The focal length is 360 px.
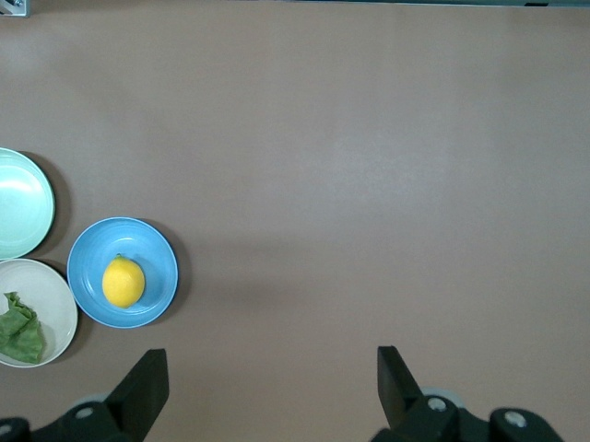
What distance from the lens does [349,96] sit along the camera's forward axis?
61.8cm

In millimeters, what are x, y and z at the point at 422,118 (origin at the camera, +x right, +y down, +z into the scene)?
(217, -180, 614)

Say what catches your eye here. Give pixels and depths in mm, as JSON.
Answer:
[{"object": "lemon", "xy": [123, 282], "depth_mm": 588}, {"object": "lettuce", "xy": [19, 331], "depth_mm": 641}, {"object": "blue plate", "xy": [156, 249], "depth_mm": 635}]

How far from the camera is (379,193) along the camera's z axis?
0.624 m

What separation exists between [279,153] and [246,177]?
72 millimetres

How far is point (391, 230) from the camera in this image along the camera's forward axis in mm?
627

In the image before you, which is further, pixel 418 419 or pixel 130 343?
pixel 130 343

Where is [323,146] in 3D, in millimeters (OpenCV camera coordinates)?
(45, -132, 624)

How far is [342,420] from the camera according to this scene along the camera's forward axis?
2.127 ft

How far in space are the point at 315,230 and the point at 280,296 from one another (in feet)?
0.438

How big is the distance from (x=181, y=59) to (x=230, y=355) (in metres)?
0.540

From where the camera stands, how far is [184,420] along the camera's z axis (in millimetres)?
661

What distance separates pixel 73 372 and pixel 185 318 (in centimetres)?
24.3

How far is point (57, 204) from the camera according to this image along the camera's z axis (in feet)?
2.129

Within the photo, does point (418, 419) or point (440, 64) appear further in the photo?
point (440, 64)

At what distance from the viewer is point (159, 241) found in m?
0.632

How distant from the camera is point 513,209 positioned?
616 mm

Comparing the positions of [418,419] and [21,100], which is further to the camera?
[21,100]
